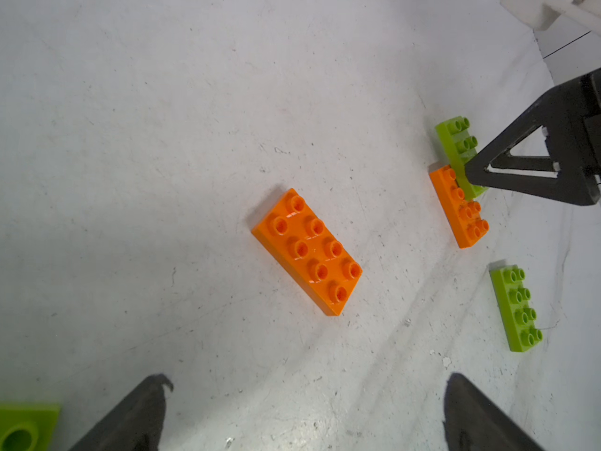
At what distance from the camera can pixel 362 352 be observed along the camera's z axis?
7.43 inches

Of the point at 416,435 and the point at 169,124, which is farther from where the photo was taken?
the point at 416,435

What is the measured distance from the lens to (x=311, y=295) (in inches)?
6.79

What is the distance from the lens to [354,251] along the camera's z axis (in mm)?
200

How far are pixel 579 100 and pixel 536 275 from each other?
0.204 metres

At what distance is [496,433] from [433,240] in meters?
0.187

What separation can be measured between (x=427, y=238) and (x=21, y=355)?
238 mm

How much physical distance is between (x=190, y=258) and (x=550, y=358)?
341 millimetres

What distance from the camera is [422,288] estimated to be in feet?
0.751

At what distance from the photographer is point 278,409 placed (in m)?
0.154

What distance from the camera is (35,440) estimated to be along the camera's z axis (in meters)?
0.096

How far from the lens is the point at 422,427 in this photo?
203 mm

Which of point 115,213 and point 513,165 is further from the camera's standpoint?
point 513,165

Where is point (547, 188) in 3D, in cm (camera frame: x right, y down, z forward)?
(15.5, -2.3, 20.5)

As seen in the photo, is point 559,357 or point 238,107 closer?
point 238,107

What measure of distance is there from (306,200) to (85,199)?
0.364ft

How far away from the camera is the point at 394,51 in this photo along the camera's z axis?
0.274 m

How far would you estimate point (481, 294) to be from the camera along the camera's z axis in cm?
26.9

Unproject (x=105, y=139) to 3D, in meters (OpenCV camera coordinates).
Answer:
(-0.085, -0.035, 0.133)

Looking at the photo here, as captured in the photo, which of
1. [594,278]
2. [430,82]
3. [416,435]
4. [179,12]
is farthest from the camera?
[594,278]

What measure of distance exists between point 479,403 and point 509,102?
16.31 inches

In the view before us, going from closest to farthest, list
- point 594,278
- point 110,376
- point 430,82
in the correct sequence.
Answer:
1. point 110,376
2. point 430,82
3. point 594,278

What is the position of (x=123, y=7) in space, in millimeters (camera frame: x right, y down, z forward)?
(-88, -101, 148)
